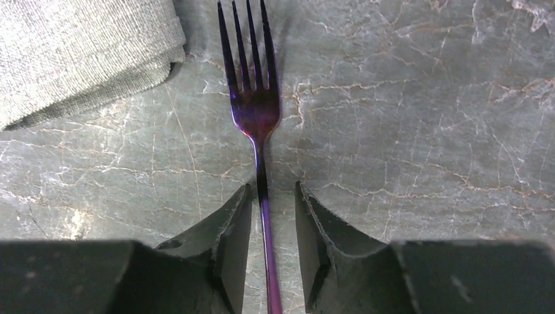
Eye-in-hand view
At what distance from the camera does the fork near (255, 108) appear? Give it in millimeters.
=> About 135 millimetres
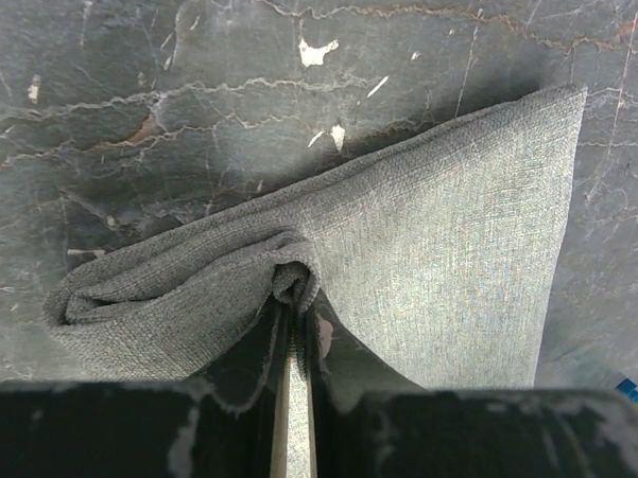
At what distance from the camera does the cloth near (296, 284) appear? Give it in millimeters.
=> About 131 millimetres
